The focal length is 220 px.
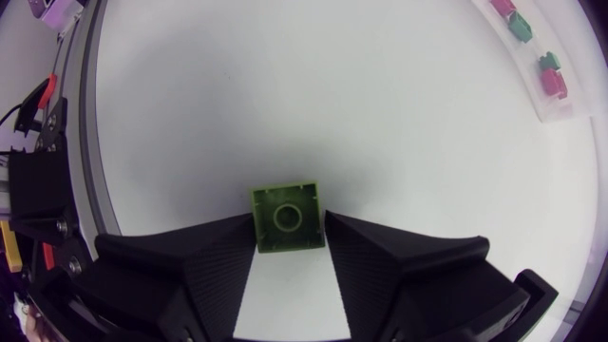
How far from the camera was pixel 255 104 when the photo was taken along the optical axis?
128 mm

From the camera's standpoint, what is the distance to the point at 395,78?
12.5cm

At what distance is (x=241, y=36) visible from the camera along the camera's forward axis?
0.135m

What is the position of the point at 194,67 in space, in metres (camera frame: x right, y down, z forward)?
(-0.073, -0.067, 0.134)

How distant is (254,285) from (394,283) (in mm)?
93

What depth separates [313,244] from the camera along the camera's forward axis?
0.117 meters

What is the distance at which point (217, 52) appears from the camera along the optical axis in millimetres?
134

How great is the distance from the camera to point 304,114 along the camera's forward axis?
125 mm

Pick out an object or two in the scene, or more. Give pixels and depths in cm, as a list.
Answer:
- green brick (288, 218): 12.0 cm

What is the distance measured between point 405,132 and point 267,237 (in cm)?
10.4

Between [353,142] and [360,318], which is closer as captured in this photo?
[360,318]

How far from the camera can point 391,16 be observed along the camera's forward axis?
132 millimetres

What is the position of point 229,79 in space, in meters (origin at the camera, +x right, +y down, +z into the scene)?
(-0.043, -0.053, 0.131)

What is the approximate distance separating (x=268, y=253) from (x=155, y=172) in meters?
0.093

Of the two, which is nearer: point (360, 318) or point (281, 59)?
point (360, 318)

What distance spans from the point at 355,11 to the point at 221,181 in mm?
156

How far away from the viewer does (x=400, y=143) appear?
12.0 centimetres

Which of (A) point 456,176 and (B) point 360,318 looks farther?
(A) point 456,176
